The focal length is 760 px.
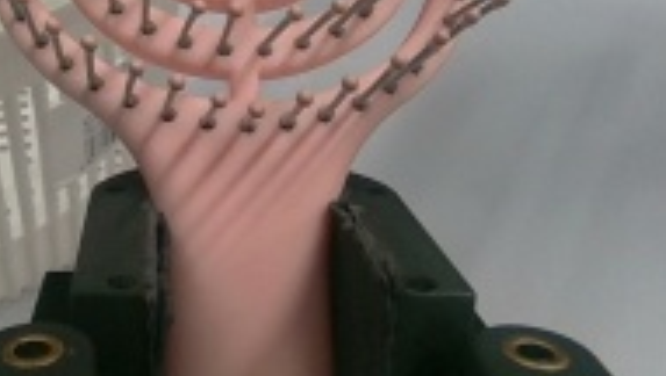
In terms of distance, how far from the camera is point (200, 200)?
0.284 feet

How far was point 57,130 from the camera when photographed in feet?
0.623

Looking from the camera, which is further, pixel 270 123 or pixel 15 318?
pixel 15 318

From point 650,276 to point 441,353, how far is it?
23.1 centimetres

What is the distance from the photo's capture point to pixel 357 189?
0.323 feet

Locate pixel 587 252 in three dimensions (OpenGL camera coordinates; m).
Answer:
(0.087, -0.023, -0.290)

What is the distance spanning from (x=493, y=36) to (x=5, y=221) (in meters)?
0.264

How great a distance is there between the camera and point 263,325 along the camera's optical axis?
88mm

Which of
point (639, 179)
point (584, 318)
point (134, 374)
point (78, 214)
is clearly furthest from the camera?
point (639, 179)

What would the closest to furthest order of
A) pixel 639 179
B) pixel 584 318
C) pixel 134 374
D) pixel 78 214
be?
pixel 134 374
pixel 78 214
pixel 584 318
pixel 639 179

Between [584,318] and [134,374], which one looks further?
[584,318]

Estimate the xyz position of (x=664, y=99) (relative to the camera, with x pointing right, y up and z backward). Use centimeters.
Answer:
(14.0, 3.9, -36.5)

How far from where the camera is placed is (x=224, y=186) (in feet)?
0.283

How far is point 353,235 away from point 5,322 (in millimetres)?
174

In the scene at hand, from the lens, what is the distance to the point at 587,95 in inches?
14.13

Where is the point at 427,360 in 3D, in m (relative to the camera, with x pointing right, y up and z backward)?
(0.009, -0.017, -0.077)

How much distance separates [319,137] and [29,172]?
0.128m

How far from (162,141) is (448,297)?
0.035 meters

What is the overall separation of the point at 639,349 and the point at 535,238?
0.049 m

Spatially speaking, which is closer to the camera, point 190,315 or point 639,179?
point 190,315

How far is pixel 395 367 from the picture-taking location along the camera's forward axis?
0.252 ft

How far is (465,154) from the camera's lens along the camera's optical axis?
31.8 centimetres

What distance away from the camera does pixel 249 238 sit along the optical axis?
0.088 metres
